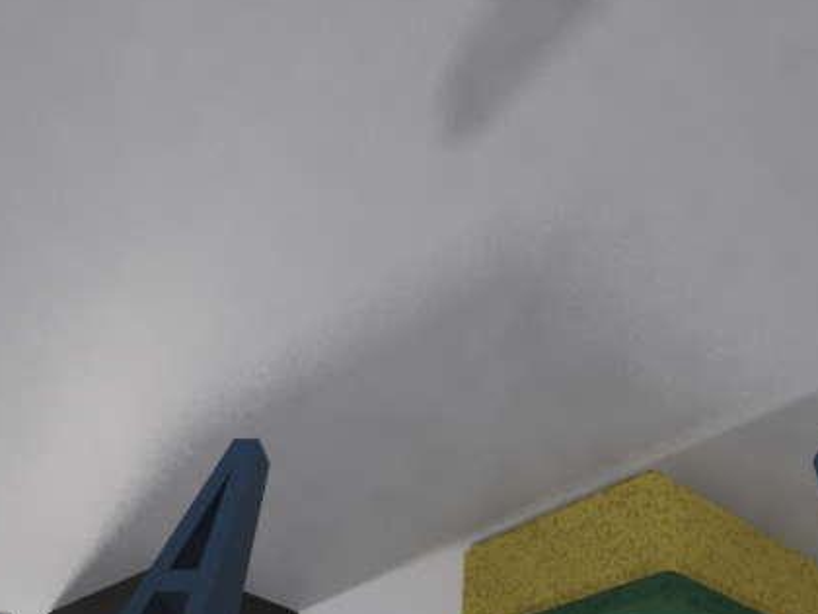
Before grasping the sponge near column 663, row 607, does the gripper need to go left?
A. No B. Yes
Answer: A
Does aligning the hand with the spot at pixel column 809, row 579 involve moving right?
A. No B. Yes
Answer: B
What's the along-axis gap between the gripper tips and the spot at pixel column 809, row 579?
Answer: 1.7cm
